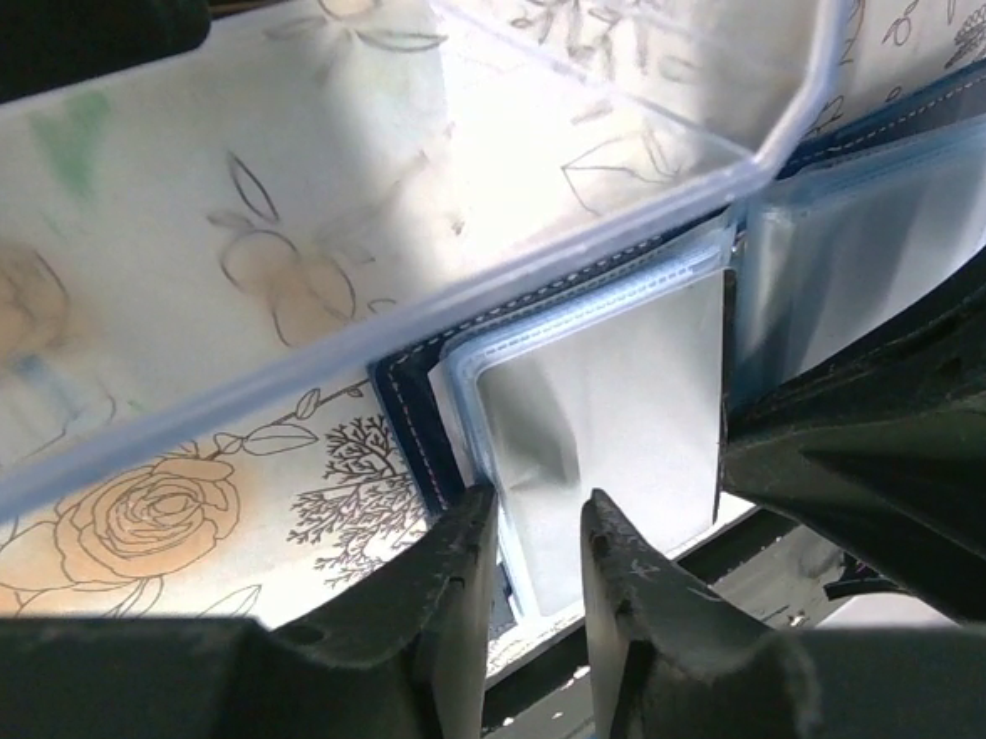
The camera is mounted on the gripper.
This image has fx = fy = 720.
Question: Verify: TCP axis passes within 0.05m of the blue wallet @ (975, 91). Yes or no?
Answer: No.

Question: depth from camera for the blue wallet @ (975, 91)
Measure in metres.
Answer: The picture puts the blue wallet @ (975, 91) at a depth of 0.165m.

